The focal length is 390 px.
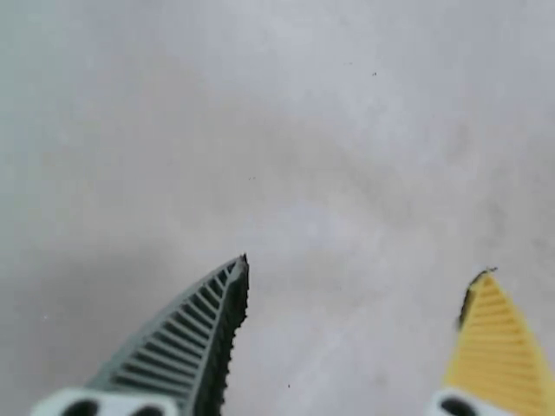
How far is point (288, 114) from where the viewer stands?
16.1 cm

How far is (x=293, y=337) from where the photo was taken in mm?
161

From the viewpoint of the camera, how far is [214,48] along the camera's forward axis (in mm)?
163

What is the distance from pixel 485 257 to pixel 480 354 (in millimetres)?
75

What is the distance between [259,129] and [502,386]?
0.119 meters

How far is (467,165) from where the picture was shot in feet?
0.512

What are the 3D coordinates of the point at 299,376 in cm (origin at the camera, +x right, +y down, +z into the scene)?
(0.8, 6.9, 16.1)

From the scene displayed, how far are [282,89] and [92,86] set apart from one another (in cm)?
8.1

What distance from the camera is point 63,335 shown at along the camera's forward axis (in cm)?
16.9

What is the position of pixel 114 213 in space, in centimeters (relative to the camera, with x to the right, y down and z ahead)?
(-7.0, 0.2, 16.7)

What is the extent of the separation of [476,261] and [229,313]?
0.104m

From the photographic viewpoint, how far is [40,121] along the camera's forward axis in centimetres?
16.9

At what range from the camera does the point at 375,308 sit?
15.9 centimetres

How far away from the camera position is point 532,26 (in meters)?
0.154

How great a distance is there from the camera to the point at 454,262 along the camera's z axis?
0.156 m

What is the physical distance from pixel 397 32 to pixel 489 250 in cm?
9.4

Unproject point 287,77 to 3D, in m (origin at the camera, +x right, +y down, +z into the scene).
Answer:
(0.004, -0.054, 0.161)

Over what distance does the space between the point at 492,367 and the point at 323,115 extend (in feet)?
0.353
